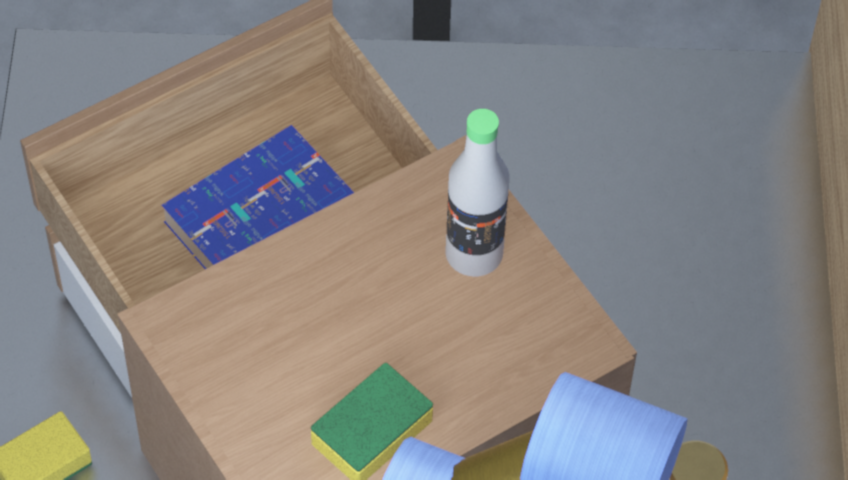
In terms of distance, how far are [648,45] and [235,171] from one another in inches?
61.05

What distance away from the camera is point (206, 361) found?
7.856 ft

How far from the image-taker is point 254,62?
266.0 centimetres

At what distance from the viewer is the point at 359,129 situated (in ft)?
8.933

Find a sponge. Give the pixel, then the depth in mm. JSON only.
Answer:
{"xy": [371, 423], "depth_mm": 2319}

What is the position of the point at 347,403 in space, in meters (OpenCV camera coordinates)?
(-0.075, 0.160, 2.330)

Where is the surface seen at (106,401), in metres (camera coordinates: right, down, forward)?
(-0.360, 0.183, 2.703)

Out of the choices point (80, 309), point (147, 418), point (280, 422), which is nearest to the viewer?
point (280, 422)

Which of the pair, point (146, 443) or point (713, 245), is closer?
point (146, 443)

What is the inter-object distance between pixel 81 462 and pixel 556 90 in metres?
0.762

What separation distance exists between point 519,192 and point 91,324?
0.541 meters

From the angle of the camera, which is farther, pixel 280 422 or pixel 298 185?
pixel 298 185

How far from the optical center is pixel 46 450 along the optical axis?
262.8 cm

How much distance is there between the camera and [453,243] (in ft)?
7.946

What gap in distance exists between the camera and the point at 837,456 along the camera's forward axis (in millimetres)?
2681

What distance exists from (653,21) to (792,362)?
1435 millimetres

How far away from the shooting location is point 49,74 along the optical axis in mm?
2953

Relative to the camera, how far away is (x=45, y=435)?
8.655ft
